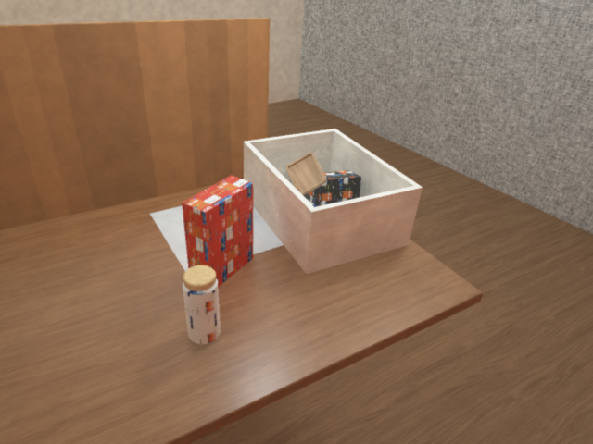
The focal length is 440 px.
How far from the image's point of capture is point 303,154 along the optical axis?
4.293 feet

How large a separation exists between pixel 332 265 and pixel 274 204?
21.2 centimetres

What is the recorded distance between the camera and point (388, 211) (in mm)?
1026

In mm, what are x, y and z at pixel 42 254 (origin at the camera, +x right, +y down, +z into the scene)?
(-592, 77, 1014)

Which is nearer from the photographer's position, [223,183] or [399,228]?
[223,183]

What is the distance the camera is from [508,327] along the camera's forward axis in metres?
2.092

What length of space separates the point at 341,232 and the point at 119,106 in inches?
34.85

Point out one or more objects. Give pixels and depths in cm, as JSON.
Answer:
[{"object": "tray", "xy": [306, 174], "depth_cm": 115.9}, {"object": "jar", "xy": [201, 304], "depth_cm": 75.7}, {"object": "box", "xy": [220, 227], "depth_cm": 88.5}]

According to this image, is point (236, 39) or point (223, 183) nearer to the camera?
point (223, 183)

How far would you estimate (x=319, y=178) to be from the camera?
1142 millimetres

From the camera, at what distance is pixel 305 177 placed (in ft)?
3.798

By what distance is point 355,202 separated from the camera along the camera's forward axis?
96.0 cm

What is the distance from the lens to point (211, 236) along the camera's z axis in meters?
0.868

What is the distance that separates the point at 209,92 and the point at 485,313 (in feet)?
5.485

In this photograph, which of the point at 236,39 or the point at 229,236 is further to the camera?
the point at 236,39

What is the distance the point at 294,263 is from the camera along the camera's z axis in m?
1.040

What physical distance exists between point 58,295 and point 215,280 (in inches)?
15.11

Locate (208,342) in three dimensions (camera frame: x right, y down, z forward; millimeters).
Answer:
(-165, 226, 812)
